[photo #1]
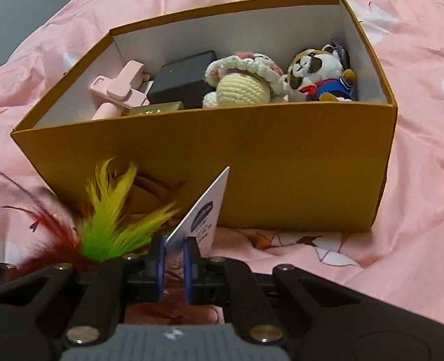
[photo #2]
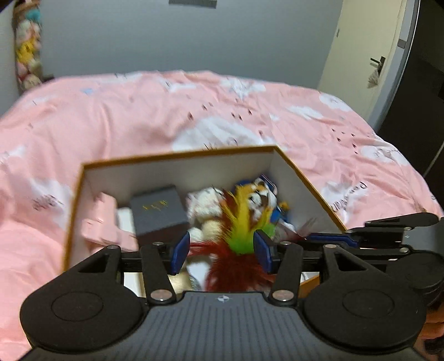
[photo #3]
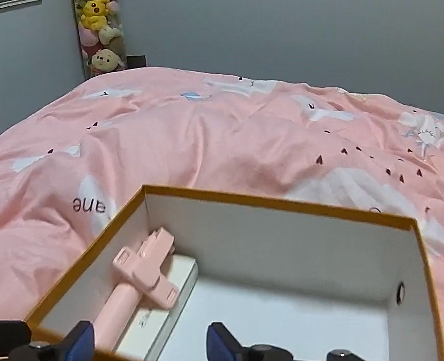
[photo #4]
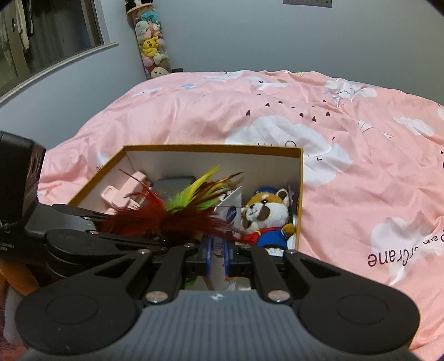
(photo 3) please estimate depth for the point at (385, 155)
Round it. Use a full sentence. The camera's distance to the point at (385, 155) comes out to 55 centimeters.
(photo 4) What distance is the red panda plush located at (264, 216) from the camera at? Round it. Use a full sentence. The distance between the lens and the red panda plush located at (264, 216) is 24 centimeters.
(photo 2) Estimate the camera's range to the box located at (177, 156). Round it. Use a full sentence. The camera is separated from the box located at (177, 156) by 28 centimeters.
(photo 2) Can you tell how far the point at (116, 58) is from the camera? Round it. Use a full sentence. Measured from the camera, the point at (116, 58) is 139 centimeters away.
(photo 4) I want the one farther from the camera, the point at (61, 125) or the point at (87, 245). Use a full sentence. Between the point at (61, 125) and the point at (87, 245), the more distant from the lens is the point at (61, 125).
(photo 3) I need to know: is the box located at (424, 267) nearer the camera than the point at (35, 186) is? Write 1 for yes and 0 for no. 1
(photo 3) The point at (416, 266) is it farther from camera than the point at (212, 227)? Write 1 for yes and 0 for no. 0
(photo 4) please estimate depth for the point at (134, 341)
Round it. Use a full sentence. Seen from the camera, the point at (134, 341) lies at a depth of 4 centimeters.
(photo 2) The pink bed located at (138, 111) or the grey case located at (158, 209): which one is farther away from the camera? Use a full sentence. Between the pink bed located at (138, 111) and the grey case located at (158, 209), the greater distance from the camera belongs to the pink bed.
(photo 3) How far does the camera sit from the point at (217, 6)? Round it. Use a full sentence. From the lens, the point at (217, 6) is about 189 centimeters away.
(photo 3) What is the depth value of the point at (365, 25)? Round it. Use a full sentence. The camera is separated from the point at (365, 25) by 172 centimeters.
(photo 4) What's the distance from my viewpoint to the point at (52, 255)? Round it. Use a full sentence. Measured from the camera, the point at (52, 255) is 9 centimeters away.
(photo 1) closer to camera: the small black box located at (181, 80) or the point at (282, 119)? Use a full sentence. From the camera's viewpoint, the closer of the small black box located at (181, 80) and the point at (282, 119) is the point at (282, 119).
